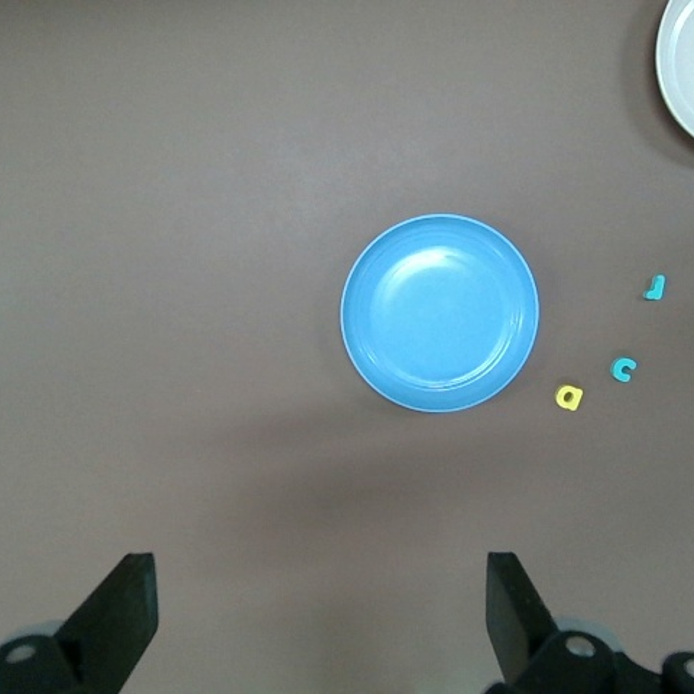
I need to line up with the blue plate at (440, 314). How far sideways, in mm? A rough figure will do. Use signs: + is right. 93
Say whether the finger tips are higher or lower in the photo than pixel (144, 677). higher
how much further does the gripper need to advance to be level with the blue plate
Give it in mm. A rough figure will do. 417
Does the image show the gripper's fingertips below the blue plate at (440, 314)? yes
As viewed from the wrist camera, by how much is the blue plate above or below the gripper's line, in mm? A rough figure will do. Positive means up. 66
